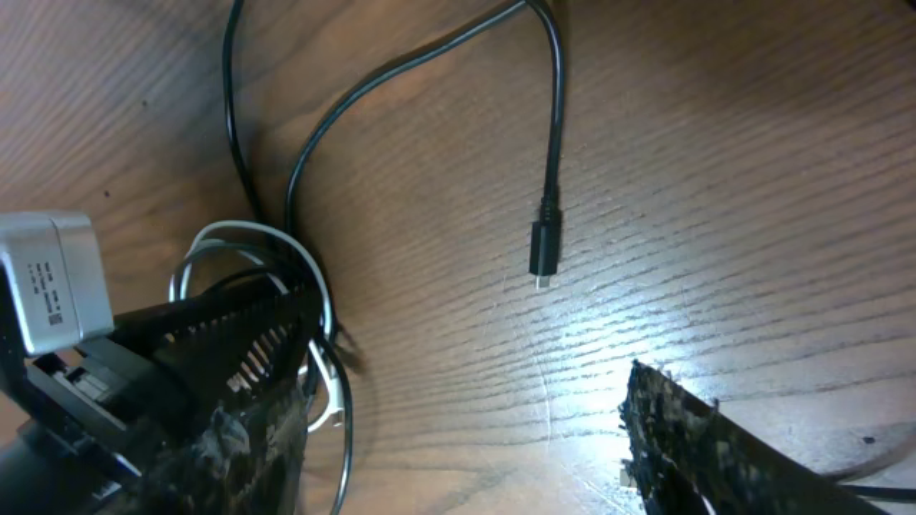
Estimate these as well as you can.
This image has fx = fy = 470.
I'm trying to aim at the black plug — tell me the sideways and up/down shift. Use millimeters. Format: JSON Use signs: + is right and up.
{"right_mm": 36, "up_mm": 3}

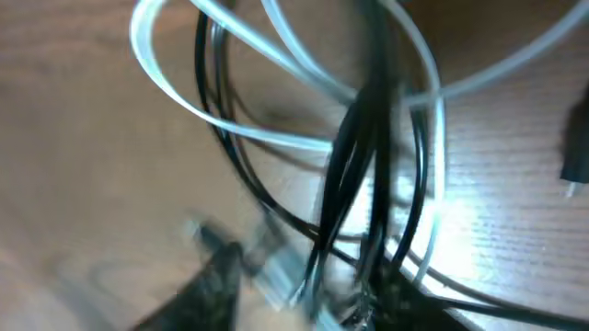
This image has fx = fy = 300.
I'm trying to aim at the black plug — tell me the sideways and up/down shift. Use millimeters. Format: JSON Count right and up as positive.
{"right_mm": 107, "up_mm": 30}

